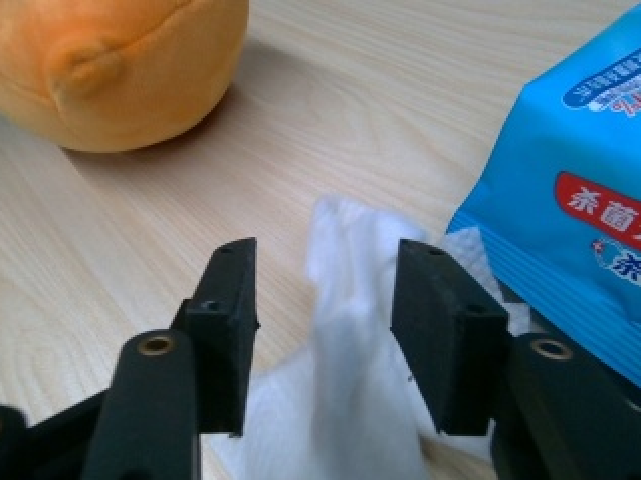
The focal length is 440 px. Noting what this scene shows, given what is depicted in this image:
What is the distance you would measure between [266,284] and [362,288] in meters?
0.043

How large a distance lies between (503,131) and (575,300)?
4.9 centimetres

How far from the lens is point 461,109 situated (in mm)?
208

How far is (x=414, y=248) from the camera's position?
3.65 inches

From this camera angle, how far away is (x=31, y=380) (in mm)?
155

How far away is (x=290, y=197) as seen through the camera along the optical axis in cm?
19.0

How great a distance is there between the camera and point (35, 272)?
0.610ft

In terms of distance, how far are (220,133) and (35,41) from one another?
3.56 inches

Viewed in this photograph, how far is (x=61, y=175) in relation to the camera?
223mm

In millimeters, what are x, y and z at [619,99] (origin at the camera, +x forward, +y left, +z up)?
(110, -71, 34)

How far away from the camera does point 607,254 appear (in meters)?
0.111

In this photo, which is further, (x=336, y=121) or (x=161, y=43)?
(x=336, y=121)

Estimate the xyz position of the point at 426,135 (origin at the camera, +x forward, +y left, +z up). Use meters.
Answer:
(0.201, -0.047, 0.047)

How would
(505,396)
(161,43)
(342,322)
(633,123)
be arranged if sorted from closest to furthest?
(505,396) < (633,123) < (342,322) < (161,43)

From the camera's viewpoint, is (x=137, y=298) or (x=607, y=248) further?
(x=137, y=298)

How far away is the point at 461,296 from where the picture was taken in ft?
0.245

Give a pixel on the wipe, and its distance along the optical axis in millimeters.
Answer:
(340,342), 137 millimeters

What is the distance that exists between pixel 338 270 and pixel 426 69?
0.431ft
